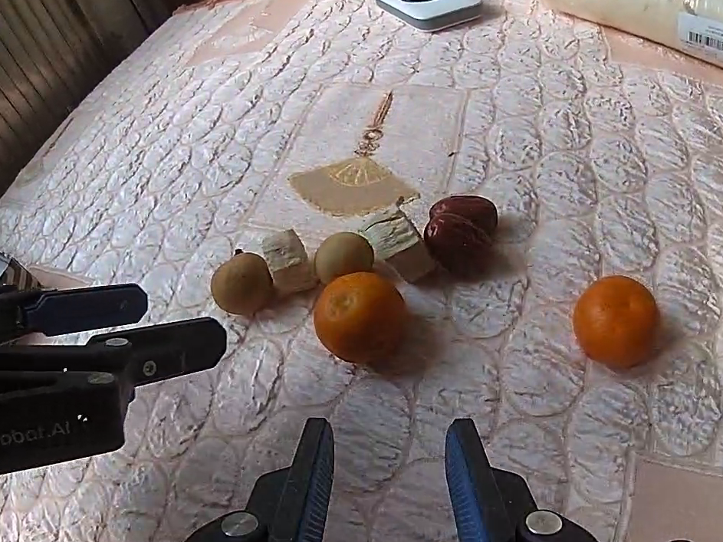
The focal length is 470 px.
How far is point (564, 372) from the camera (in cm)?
16.3
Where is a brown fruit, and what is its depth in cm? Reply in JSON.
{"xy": [473, 208], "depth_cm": 19.1}
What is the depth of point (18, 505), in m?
0.183
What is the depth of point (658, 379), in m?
0.152
